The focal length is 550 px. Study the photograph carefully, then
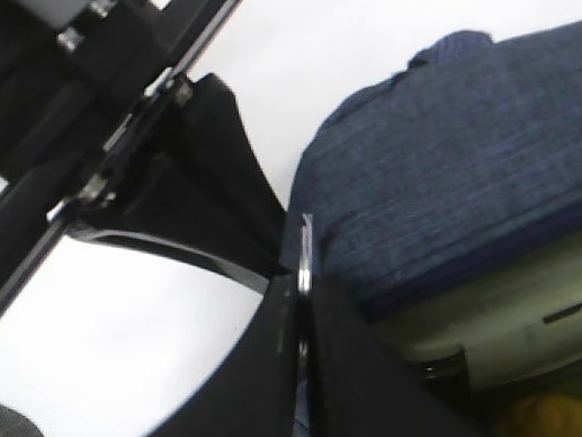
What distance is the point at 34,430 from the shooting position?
0.311m

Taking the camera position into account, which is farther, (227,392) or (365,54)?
(365,54)

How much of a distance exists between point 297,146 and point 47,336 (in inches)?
7.83

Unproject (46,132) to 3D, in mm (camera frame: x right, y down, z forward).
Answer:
(-62, -22, 143)

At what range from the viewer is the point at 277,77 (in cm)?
42.9

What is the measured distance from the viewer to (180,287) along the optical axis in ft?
1.134

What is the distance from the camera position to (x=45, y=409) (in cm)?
31.7

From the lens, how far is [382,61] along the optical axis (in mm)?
427

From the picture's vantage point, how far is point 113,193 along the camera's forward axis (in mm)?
169

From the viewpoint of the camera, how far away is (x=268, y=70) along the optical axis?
17.06 inches

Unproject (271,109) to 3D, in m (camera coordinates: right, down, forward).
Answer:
(-0.014, -0.082, 0.413)

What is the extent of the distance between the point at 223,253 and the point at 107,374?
0.182 meters

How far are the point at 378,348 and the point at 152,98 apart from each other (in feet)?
0.378

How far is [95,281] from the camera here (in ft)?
1.160

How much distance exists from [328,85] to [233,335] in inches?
8.02

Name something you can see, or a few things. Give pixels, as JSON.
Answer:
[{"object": "yellow-orange pear", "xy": [576, 433]}, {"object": "pale green lunch box", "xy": [531, 320]}]

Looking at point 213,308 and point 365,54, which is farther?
point 365,54

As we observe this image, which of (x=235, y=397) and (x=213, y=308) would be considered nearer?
(x=235, y=397)
